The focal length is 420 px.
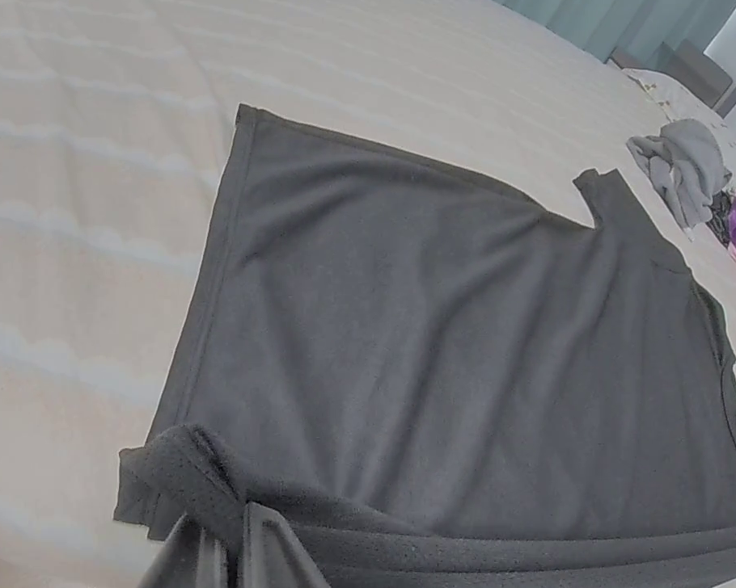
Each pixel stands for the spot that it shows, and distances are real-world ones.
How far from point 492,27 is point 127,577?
1.11m

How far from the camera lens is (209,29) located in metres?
0.39

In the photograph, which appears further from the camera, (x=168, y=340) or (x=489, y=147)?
(x=489, y=147)

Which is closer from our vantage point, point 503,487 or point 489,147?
point 503,487

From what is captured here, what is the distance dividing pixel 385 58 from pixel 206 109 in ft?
0.95

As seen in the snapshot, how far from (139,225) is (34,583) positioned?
51.1 centimetres

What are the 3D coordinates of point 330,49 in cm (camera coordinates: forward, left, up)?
(45.5, 3.0, 28.5)

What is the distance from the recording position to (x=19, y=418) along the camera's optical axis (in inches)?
5.39

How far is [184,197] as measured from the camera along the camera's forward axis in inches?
9.63

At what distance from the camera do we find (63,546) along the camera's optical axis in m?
0.13

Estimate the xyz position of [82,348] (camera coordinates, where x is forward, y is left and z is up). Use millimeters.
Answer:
(166, 133, -26)

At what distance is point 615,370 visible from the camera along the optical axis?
329 millimetres

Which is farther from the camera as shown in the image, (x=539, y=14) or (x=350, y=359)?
(x=539, y=14)

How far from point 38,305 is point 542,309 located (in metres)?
0.33

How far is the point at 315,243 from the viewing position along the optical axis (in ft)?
0.86

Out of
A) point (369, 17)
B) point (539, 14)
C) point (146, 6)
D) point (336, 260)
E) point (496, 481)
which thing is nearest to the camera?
point (496, 481)

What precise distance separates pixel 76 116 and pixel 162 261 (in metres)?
0.15

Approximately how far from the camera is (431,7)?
778mm

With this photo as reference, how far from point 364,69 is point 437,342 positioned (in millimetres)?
345

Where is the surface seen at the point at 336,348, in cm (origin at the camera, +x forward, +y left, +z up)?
(22.6, 1.7, -2.9)

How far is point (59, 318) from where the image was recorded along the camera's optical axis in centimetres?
16.7

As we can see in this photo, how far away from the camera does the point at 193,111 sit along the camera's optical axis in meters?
0.29

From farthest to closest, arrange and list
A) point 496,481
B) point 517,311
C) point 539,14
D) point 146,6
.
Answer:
point 539,14
point 146,6
point 517,311
point 496,481
